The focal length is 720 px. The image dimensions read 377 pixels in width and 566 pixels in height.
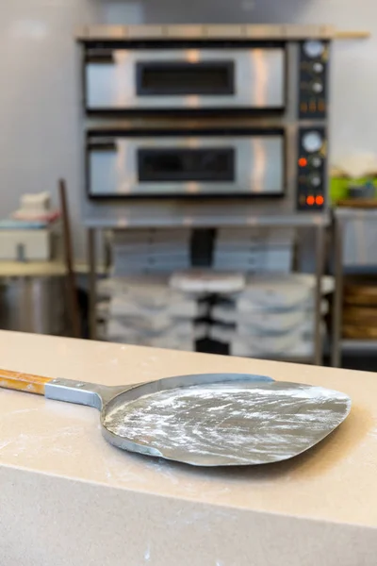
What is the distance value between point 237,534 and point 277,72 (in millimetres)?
2587

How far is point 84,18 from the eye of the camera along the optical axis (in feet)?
11.8

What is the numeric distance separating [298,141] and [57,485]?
2.51 meters

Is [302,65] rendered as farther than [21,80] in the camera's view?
No

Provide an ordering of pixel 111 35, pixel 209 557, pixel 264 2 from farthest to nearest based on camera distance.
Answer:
pixel 264 2
pixel 111 35
pixel 209 557

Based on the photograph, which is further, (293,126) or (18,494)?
(293,126)

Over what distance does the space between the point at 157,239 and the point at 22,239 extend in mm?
660

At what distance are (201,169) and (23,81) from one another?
1.24 meters

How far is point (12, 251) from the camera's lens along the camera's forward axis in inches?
132

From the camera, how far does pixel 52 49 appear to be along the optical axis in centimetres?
364

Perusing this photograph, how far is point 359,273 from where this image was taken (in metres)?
3.67

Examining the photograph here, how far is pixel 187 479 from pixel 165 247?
2589 millimetres

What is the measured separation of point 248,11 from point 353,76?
61cm

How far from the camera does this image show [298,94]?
2.95 metres

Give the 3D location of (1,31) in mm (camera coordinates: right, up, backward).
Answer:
(-942, 1264, -3641)

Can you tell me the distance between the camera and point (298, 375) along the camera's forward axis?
0.92 metres

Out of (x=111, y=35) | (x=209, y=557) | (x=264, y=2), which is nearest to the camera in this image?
(x=209, y=557)

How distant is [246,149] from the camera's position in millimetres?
2957

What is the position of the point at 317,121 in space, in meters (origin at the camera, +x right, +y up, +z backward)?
(0.53, 0.66, -2.96)

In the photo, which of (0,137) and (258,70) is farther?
(0,137)

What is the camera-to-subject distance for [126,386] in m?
0.82

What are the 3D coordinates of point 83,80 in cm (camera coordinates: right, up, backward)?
(-42, 81, -292)

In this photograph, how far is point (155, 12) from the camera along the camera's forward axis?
11.8 feet
